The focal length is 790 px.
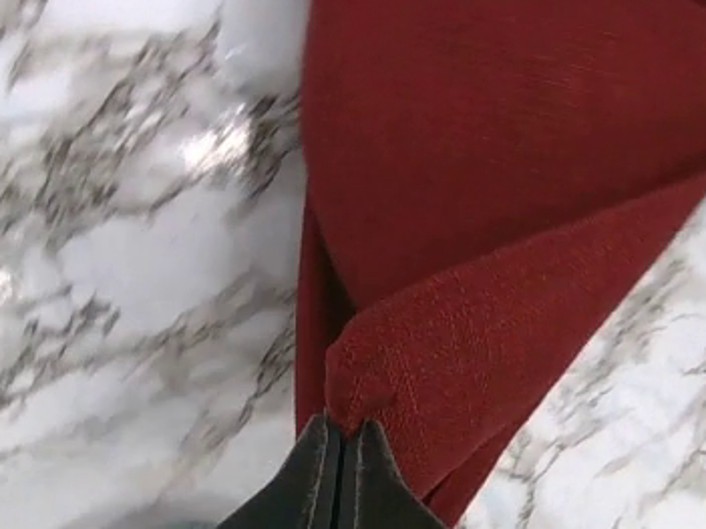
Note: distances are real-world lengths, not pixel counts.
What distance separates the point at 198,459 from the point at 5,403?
2.60 inches

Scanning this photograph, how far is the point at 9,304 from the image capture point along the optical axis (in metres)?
0.257

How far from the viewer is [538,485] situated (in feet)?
1.063

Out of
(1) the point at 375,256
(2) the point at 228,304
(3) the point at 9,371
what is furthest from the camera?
(2) the point at 228,304

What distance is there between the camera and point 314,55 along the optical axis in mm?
261

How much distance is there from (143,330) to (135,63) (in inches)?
3.52

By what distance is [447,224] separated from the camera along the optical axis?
0.230 meters

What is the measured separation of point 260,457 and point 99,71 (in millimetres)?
143

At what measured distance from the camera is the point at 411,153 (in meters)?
0.238

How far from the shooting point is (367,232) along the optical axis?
23.7 centimetres

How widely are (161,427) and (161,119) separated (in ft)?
0.346

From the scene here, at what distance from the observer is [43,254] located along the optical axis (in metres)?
0.261

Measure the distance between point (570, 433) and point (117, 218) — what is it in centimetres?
20.2

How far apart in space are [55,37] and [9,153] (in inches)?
1.59

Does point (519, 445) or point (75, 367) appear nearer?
point (75, 367)

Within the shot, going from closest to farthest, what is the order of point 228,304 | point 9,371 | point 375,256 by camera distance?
point 375,256, point 9,371, point 228,304

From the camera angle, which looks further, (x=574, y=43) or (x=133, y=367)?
(x=133, y=367)

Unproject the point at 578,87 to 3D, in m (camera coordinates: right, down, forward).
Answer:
(0.067, -0.053, 0.238)

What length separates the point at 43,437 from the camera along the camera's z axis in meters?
0.260

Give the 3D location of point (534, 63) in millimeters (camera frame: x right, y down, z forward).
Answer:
(54, -60, 239)

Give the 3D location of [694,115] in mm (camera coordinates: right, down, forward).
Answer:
(110, -48, 253)

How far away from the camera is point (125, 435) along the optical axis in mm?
269

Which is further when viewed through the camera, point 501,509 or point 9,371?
point 501,509
